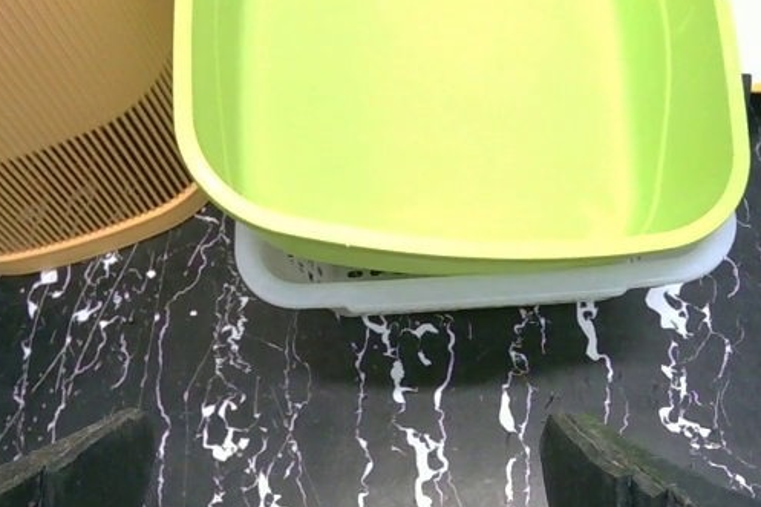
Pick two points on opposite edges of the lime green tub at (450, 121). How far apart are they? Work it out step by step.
Actual size ≈ 27.1 cm
Opposite edges: (176, 123), (744, 123)
Size in the image = 744 − 176 = 568 px
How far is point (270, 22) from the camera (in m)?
0.40
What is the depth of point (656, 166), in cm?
37.7
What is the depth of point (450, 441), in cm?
41.8
